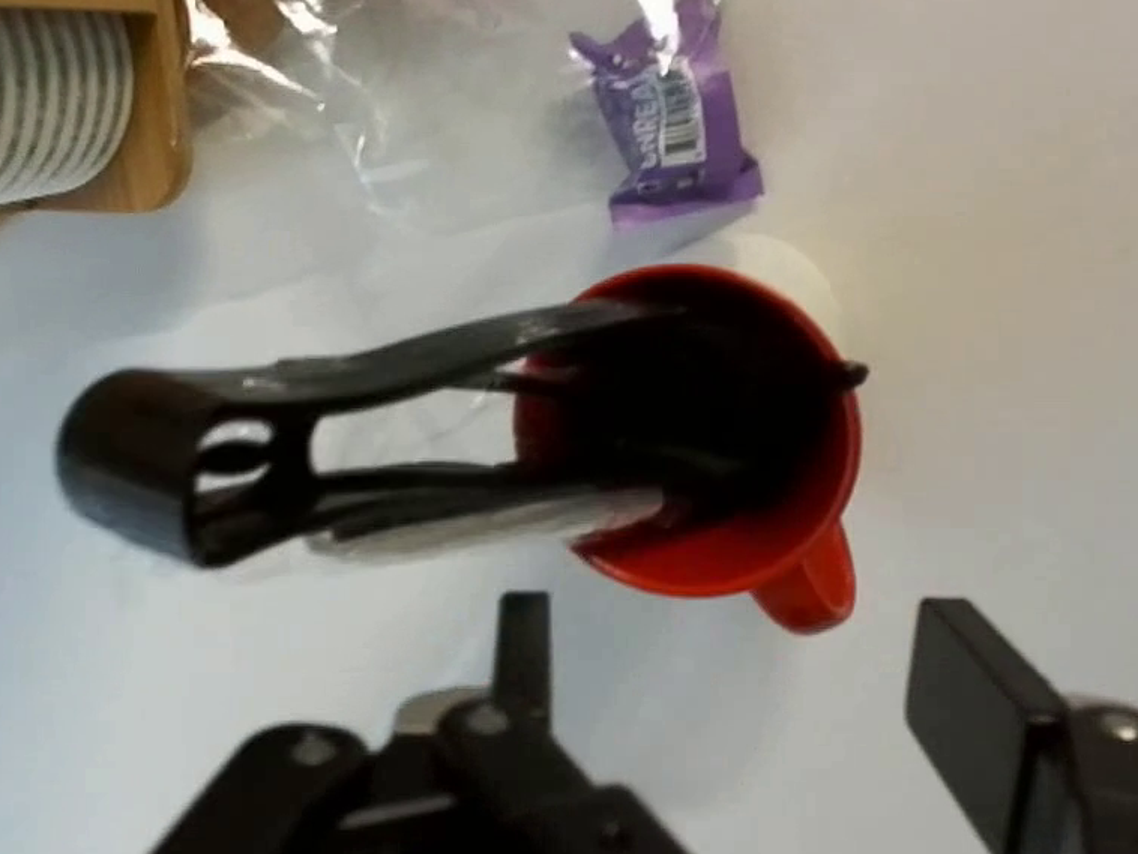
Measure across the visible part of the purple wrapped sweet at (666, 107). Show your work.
Physical size ≈ 4.0 cm
Opposite edges: (604, 122), (734, 91)
Size in pixels = sqrt((734 - 604)^2 + (122 - 91)^2) = 134 px
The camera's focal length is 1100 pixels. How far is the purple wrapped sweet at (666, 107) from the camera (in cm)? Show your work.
Depth = focal length * physical size / size in pixels = 1100 * 4.0 / 134 = 32.8 cm
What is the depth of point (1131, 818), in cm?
9.9
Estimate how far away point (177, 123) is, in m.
0.364
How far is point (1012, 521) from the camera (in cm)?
36.7
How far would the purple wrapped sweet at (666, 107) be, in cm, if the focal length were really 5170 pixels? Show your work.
Depth = focal length * physical size / size in pixels = 5170 * 4.0 / 134 = 154.3 cm
